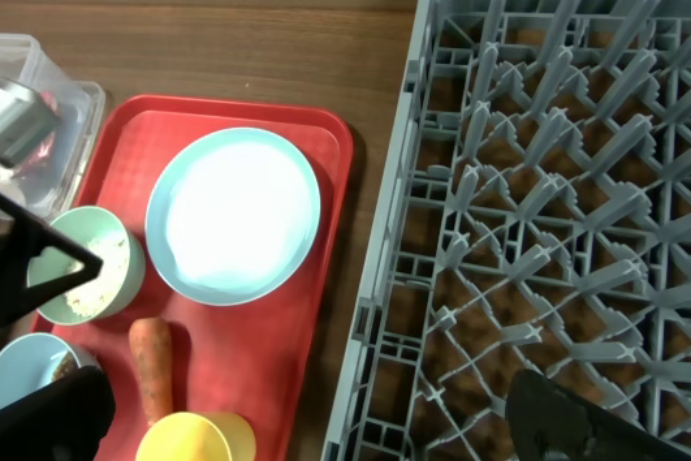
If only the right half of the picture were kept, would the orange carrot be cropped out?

Yes

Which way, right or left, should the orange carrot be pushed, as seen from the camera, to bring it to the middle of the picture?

Right

